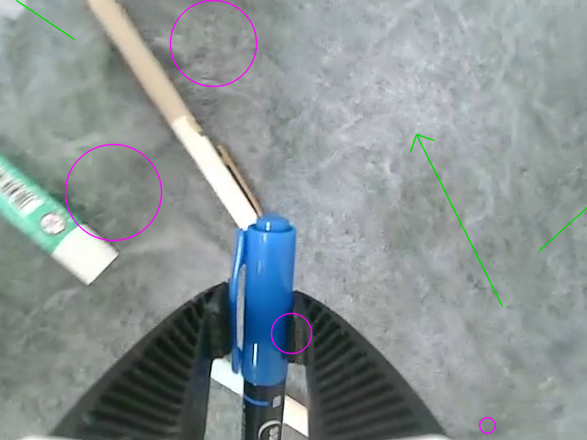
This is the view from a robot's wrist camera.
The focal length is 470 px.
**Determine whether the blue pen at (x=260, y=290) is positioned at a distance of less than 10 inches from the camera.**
yes

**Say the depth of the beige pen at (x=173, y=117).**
~8.4 inches

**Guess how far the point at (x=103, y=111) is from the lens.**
~8.5 inches

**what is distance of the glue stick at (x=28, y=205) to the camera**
~8.2 inches

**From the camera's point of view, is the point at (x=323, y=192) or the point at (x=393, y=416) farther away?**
the point at (x=323, y=192)

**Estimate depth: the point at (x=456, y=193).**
~9.1 inches

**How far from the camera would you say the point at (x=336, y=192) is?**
~9.0 inches

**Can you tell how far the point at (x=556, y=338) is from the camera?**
~9.9 inches

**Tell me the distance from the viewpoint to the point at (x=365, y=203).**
~9.1 inches

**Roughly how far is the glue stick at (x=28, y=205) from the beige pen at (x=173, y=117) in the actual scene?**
~2.9 inches

